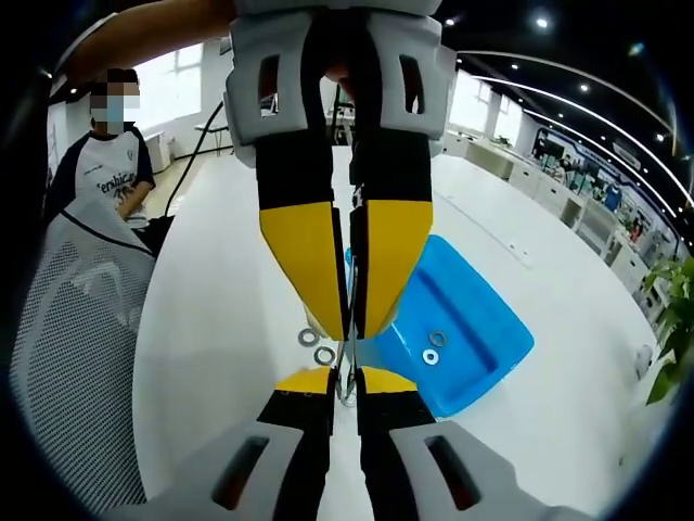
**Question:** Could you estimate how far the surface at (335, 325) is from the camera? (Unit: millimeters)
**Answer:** 74 mm.

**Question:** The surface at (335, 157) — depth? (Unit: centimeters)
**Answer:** 65.1 cm.

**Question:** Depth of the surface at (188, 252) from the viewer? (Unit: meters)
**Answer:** 0.265 m.

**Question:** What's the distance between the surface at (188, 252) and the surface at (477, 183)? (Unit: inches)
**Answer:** 32.2 in.

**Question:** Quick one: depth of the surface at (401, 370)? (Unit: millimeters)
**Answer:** 156 mm.

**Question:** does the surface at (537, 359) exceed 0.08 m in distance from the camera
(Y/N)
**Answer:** Y.

